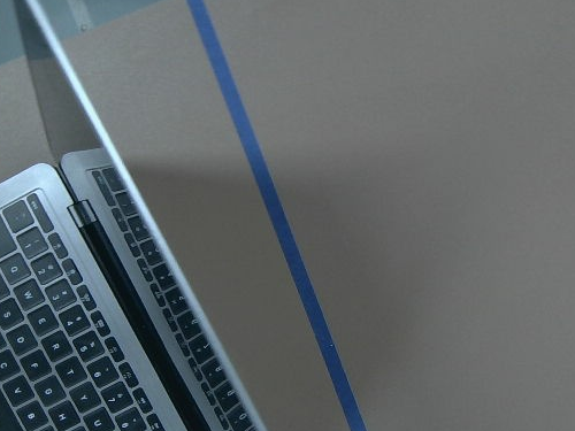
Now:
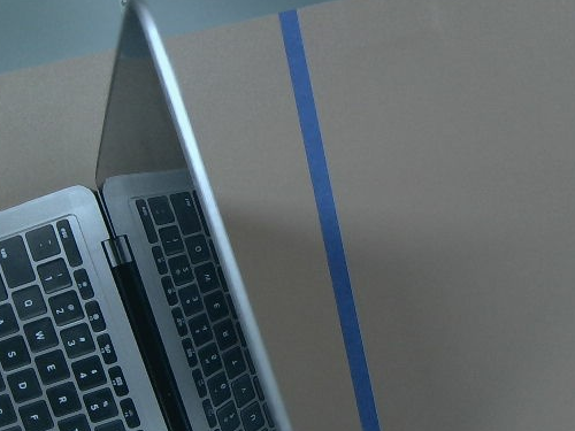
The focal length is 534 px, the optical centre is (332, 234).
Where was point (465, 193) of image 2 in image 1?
[368, 117]
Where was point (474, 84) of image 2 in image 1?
[359, 22]
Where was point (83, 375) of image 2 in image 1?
[69, 323]
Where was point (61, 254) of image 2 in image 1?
[35, 223]
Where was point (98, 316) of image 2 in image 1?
[74, 271]
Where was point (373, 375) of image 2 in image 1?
[318, 287]
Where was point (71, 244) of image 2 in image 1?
[42, 213]
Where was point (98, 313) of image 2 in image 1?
[74, 268]
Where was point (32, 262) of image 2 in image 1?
[12, 234]
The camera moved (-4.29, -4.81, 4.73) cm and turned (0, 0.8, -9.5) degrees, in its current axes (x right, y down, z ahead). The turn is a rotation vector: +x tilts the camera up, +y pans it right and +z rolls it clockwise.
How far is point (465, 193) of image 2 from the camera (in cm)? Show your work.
Match in image 1: (368, 117)
Lens distortion: small
Without the rotation = (368, 117) rotated by (0, -0.8, 9.5) degrees = (379, 124)
Parallax in x = 379 - 465 = -86 px
Pixels from centre = 379 - 332 = 47 px
Depth = (focal length * move right - pixels from centre * move ahead) / parallax = (534 * (-4.29) - 47 * 4.73) / (-86) = (-2290.86 - 222.31) / (-86) = -2513.17 / (-86) = 29.2 cm
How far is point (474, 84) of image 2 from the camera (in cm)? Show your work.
Match in image 1: (359, 22)
Lens distortion: small
Without the rotation = (359, 22) rotated by (0, -0.8, 9.5) degrees = (386, 29)
Parallax in x = 386 - 474 = -88 px
Pixels from centre = 386 - 332 = 54 px
Depth = (focal length * move right - pixels from centre * move ahead) / parallax = (534 * (-4.29) - 54 * 4.73) / (-88) = (-2290.86 - 255.42) / (-88) = -2546.28 / (-88) = 28.9 cm
